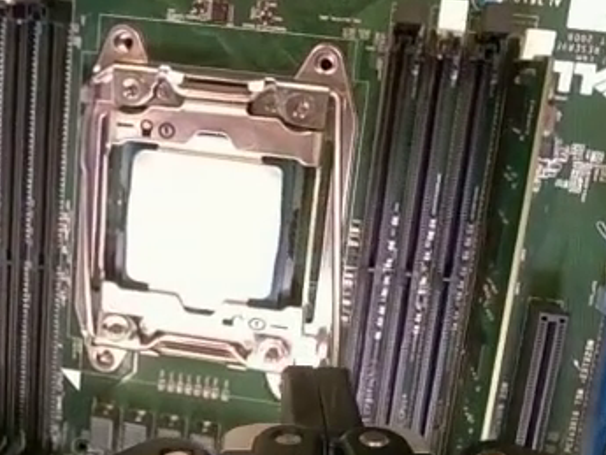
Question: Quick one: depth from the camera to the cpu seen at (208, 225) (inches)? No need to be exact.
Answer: Its depth is about 7 inches.

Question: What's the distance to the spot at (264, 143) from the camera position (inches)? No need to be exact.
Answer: About 7 inches from the camera.

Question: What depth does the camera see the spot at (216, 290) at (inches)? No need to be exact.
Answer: Approximately 8 inches.

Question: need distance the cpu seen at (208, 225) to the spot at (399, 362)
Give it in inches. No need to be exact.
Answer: It comes to 3 inches.

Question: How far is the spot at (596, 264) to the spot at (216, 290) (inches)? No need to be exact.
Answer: Somewhere around 4 inches.

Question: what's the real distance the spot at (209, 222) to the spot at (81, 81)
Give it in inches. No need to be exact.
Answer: Around 2 inches, point to point.

